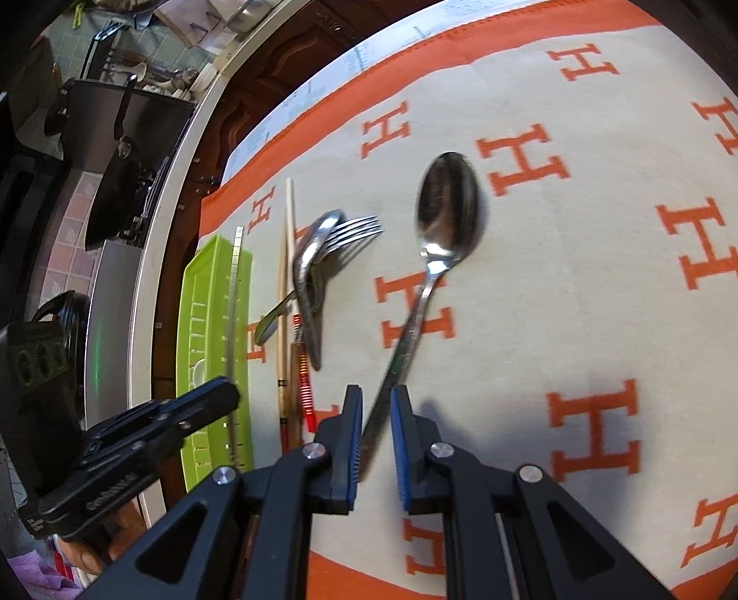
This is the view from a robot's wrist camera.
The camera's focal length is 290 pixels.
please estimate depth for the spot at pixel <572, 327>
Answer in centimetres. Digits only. 11
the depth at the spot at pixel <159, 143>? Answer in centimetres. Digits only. 65
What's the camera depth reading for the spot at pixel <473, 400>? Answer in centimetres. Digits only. 13
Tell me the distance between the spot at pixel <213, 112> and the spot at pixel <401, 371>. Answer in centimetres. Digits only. 78
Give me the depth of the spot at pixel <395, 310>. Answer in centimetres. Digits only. 17
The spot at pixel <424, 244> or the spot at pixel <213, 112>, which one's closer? spot at pixel <424, 244>
